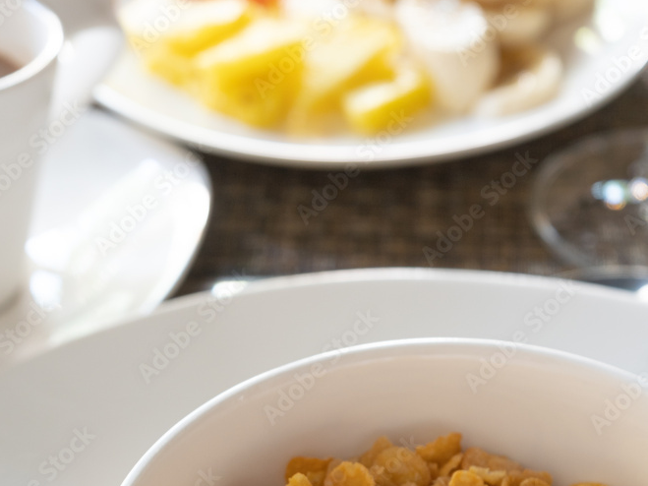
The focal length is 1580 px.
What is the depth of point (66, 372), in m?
0.39
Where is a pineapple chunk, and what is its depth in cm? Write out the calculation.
Location: (180, 28)
Opposite edges: (129, 39), (255, 11)
Apparent span = √((255 - 129)² + (39 - 11)²) = 129 px
Actual span ≈ 4.7 cm
Depth = focal length × actual span / apparent span = 1580 × 4.7 / 129 = 57.6 cm
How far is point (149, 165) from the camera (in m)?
0.51
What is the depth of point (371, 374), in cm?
36.1
